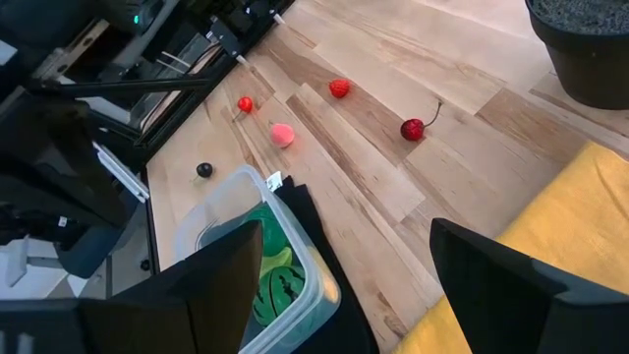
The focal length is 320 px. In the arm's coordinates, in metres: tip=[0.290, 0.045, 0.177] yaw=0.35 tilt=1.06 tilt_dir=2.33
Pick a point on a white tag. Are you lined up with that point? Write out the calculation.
White tag: at (273, 177)
Going straight down, the gripper lands at: (478, 311)
Error right in the picture ≈ -0.209 m
Error up in the picture ≈ 0.188 m
Picture right, in the arm's axes = (cos(yaw), sin(yaw)) = (cos(0.35), sin(0.35)) = (0.939, 0.343)
Picture up, in the arm's axes = (-sin(yaw), cos(yaw)) = (-0.343, 0.939)
Move = error right × picture right + error up × picture up = -0.209 × (0.939, 0.343) + 0.188 × (-0.343, 0.939) = (-0.261, 0.105) m
New position = tip + move = (0.290, 0.045) + (-0.261, 0.105) = (0.029, 0.150) m
Distance to move = √((-0.261)² + 0.105²) = 0.281 m
Lined up (within 0.02 m)? 0.281 ≥ 0.02, so no
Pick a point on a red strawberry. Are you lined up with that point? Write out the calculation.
Red strawberry: at (339, 85)
Going straight down, the gripper lands at: (478, 311)
Error right in the picture ≈ -0.094 m
Error up in the picture ≈ 0.281 m
Picture right, in the arm's axes = (cos(yaw), sin(yaw)) = (cos(0.35), sin(0.35)) = (0.939, 0.343)
Picture up, in the arm's axes = (-sin(yaw), cos(yaw)) = (-0.343, 0.939)
Move = error right × picture right + error up × picture up = -0.094 × (0.939, 0.343) + 0.281 × (-0.343, 0.939) = (-0.185, 0.232) m
New position = tip + move = (0.290, 0.045) + (-0.185, 0.232) = (0.105, 0.277) m
Distance to move = √((-0.185)² + 0.232²) = 0.297 m
Lined up (within 0.02 m)? 0.297 ≥ 0.02, so no
